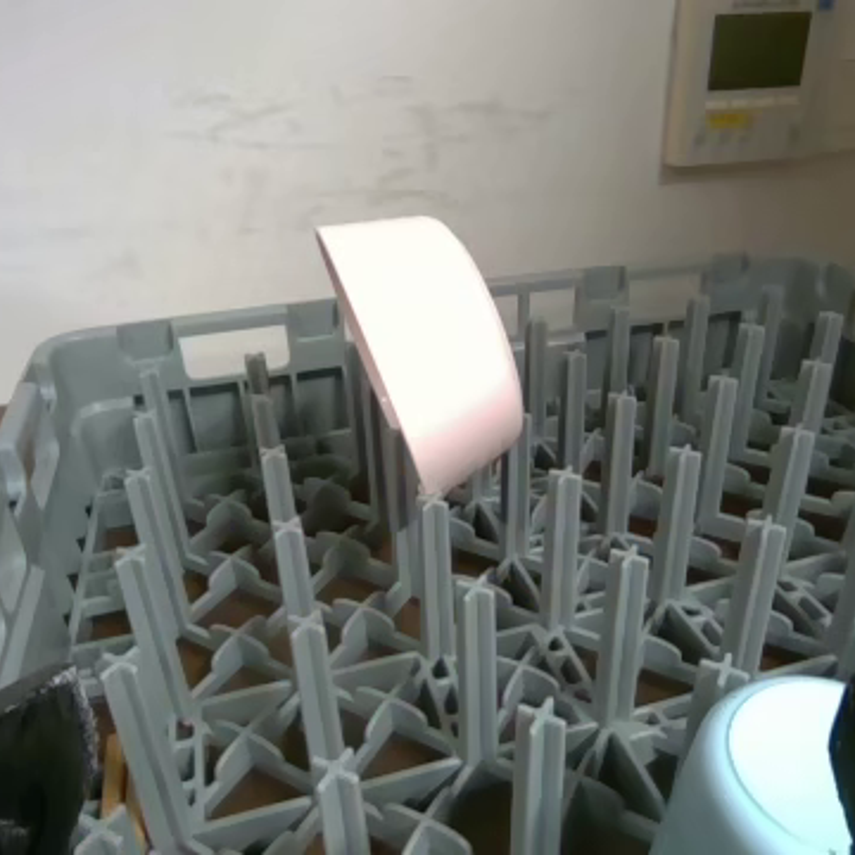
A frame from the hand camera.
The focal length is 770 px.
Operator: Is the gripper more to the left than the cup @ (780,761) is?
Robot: Yes.
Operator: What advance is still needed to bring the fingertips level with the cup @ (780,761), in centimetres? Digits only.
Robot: 5.3
